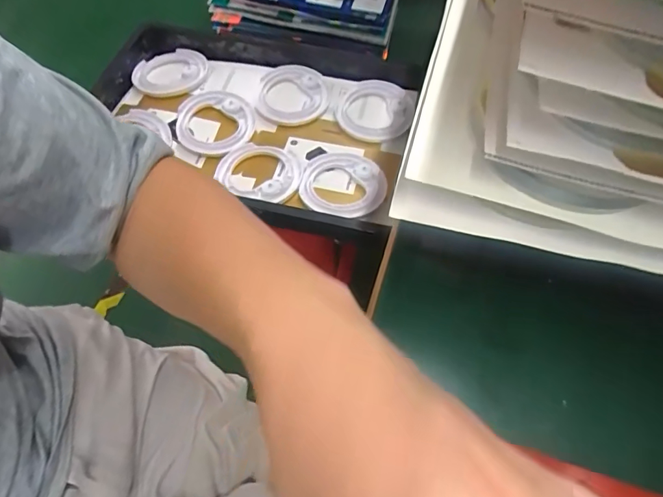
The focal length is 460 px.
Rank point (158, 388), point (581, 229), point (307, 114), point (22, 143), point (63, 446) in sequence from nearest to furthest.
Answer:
point (22, 143), point (581, 229), point (63, 446), point (158, 388), point (307, 114)

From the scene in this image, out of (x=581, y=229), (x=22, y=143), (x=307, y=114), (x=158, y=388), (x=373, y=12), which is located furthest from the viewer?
(x=373, y=12)

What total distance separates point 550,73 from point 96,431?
0.426 metres

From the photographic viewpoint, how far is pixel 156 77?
83.0 cm

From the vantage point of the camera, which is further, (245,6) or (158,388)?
(245,6)

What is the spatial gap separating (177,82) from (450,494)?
0.843 meters

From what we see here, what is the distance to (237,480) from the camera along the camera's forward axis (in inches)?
16.16

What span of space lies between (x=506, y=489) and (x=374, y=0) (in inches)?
56.87

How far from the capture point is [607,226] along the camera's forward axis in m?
0.266

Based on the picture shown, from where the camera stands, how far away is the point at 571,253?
275mm

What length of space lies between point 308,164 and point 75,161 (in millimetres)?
509

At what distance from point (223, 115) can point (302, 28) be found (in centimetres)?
76.5

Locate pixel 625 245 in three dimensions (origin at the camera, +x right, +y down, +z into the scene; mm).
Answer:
(169, -2, 267)

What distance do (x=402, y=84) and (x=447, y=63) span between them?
0.492 m

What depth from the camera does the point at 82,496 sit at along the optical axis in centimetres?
34.7

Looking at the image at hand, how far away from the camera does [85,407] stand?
0.407 metres

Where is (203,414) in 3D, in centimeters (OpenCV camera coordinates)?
(-12.2, 15.7, 43.2)

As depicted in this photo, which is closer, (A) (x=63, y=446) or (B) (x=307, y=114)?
(A) (x=63, y=446)

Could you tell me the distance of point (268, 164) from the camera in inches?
29.18

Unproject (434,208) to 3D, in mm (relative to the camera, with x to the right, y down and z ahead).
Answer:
(63, -24, 280)

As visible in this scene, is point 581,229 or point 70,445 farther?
point 70,445

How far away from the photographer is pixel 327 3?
1338mm

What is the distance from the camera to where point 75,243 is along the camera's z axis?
279mm
